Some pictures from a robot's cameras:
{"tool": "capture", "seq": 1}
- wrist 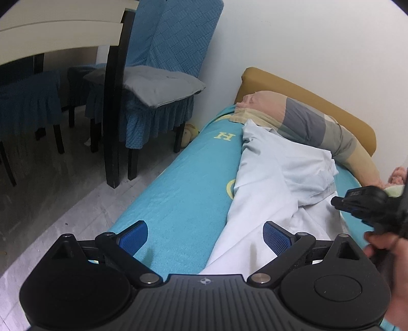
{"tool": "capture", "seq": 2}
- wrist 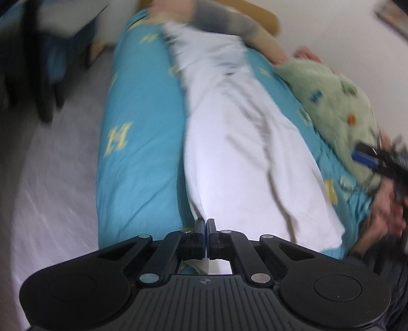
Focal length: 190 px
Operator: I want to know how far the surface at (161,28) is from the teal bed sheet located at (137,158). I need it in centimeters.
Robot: 53.5
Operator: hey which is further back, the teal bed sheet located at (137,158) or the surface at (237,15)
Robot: surface at (237,15)
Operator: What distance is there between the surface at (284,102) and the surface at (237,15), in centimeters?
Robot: 48.6
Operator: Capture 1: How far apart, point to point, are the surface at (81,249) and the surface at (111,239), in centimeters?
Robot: 1.7
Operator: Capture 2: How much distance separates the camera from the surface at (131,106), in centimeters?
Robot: 31.2
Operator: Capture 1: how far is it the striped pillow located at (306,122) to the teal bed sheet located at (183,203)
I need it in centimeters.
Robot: 51.0
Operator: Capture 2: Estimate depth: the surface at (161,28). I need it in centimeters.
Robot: 49.3
